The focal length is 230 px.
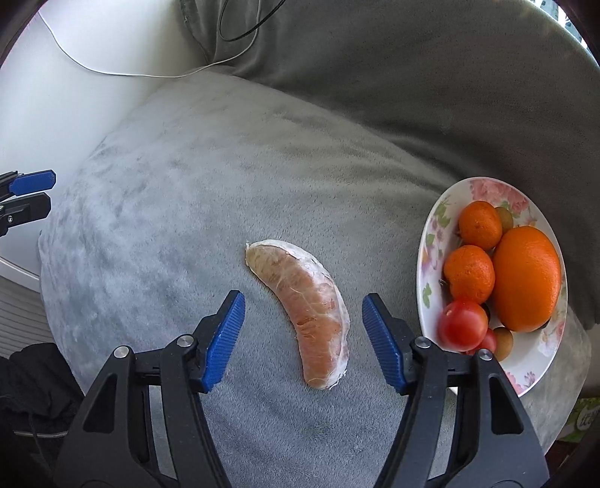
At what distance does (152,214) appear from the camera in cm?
19.4

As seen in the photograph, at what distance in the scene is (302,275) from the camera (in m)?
0.137

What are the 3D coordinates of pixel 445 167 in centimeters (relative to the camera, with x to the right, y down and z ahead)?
(14.5, -7.0, 19.2)

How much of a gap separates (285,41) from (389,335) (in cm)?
31.5

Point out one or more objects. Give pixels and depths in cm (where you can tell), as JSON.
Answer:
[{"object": "red tomato", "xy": [463, 325], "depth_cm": 9.8}, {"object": "large orange", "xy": [527, 278]}, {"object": "grey blanket", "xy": [169, 225], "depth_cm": 18.7}]

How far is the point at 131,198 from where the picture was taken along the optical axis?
20.6 centimetres

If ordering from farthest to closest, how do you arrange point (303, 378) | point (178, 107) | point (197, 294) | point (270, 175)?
point (178, 107), point (270, 175), point (197, 294), point (303, 378)

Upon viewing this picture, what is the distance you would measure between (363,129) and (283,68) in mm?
155

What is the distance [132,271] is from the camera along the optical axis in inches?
6.70

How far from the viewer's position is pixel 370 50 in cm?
15.9

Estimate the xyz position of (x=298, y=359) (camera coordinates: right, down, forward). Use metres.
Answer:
(-0.002, 0.080, 0.137)

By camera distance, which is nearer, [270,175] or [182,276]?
[182,276]

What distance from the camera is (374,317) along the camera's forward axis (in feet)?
0.312

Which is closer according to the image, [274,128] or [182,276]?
[182,276]

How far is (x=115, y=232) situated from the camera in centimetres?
19.0

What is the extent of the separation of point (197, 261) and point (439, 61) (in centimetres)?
26.0

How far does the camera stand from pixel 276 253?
14.8 centimetres
